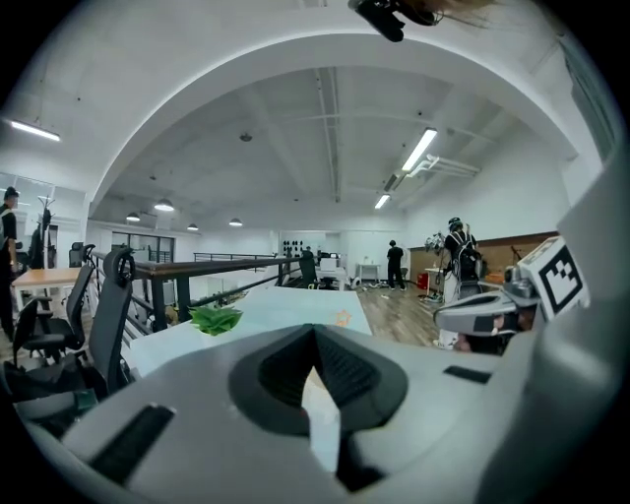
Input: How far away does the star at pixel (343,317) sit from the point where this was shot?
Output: 72 cm
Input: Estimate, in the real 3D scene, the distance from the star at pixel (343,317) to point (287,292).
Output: 60 cm
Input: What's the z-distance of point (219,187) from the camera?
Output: 441 cm
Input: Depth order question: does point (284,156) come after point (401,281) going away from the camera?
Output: no
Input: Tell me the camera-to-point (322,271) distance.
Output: 283 cm
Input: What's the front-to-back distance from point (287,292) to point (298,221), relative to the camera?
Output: 429 cm
